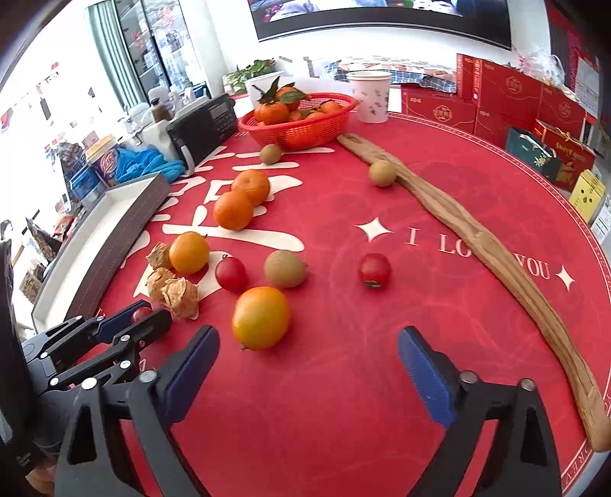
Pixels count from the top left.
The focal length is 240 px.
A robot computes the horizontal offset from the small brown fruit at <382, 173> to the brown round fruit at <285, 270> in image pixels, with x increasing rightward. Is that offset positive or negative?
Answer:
negative
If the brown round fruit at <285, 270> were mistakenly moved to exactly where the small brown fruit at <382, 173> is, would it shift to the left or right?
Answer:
right
